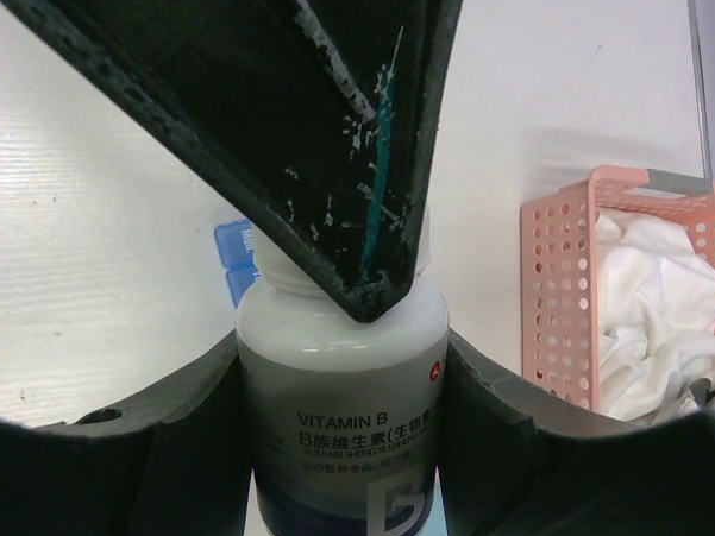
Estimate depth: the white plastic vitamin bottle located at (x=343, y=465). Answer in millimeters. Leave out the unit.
98
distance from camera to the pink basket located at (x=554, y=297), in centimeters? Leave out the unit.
37.0
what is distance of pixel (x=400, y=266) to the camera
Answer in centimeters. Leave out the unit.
8.2
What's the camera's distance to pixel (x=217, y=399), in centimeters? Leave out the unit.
9.1
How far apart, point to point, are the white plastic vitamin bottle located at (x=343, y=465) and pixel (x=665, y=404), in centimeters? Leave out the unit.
35.0
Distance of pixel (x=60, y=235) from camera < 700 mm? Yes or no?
Yes
